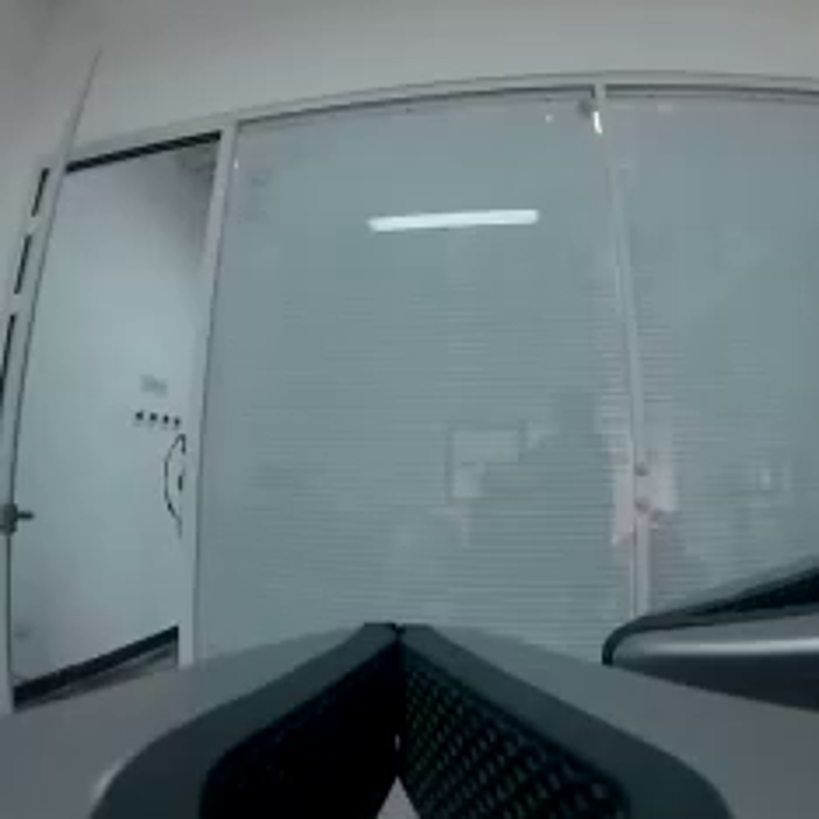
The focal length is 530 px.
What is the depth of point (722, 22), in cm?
132.1
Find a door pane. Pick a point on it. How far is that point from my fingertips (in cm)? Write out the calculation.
Where the fingertips would meet: pixel (433, 630), depth ≈ 11.0 cm
Door pane: pixel (418, 425), depth ≈ 133.2 cm
Forward = object depth - fingertip depth = 133.2 - 11.0 = 122.2 cm
Right of the fingertips ≈ 4.5 cm
Down from the fingertips ≈ 4.2 cm
Distance = √(forward² + right² + down²) = √(122.2² + 4.5² + 4.2²) = 122.4 cm
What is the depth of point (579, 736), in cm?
6.5
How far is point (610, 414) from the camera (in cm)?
124.4
